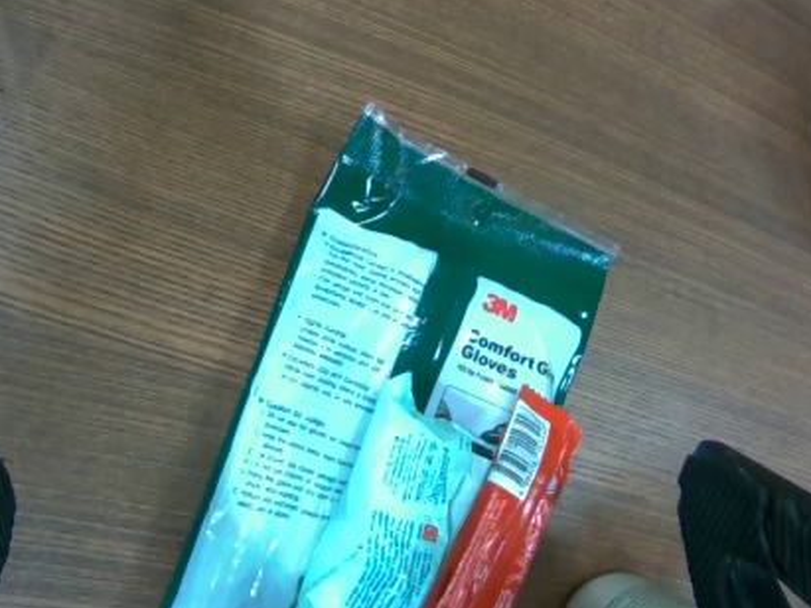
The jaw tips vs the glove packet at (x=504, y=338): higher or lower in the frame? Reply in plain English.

In the frame, the jaw tips appear lower than the glove packet at (x=504, y=338).

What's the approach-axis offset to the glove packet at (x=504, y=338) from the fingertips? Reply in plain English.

Depth-wise, along the approach, the glove packet at (x=504, y=338) lies in front of the fingers by 153 millimeters.

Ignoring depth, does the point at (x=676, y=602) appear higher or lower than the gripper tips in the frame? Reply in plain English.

In the frame, the point at (x=676, y=602) appears lower than the gripper tips.

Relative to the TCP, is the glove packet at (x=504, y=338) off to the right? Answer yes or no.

yes

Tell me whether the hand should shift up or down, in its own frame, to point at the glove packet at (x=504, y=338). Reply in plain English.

In the gripper frame, pointing straight at the glove packet at (x=504, y=338) requires the gripper to move down.

